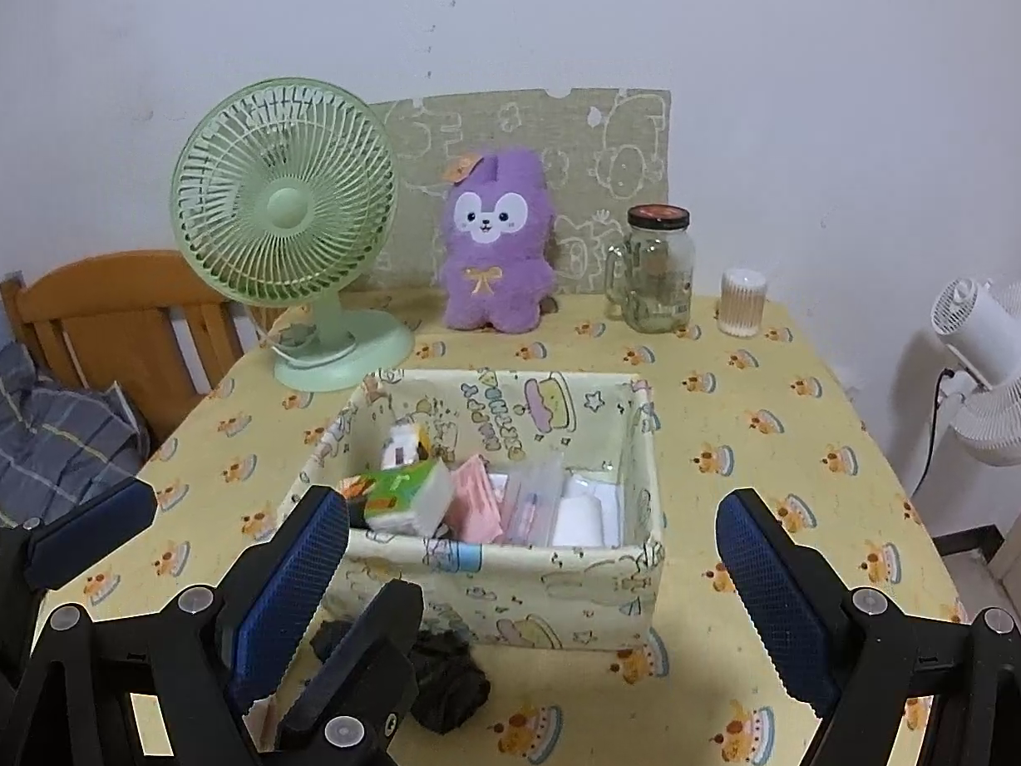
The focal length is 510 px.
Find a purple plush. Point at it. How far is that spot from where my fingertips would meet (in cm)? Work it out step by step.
Where the fingertips would meet: pixel (535, 495), depth ≈ 12.9 cm
Purple plush: pixel (499, 251), depth ≈ 58.3 cm
Ahead = object depth - fingertip depth = 58.3 - 12.9 = 45.4 cm
Right of the fingertips ≈ -3.8 cm
Down from the fingertips ≈ -15.5 cm
Distance = sqrt(ahead^2 + right^2 + down^2) = sqrt(45.4^2 + (-3.8)^2 + (-15.5)^2) = 48.1 cm
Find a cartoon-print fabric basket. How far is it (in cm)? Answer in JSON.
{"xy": [503, 584], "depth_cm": 23.0}
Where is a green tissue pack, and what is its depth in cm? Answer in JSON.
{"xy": [411, 492], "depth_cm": 24.6}
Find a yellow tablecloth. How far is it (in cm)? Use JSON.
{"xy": [744, 451], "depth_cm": 40.6}
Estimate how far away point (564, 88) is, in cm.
57.8
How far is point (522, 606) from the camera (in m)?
0.239
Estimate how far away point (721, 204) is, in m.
0.630
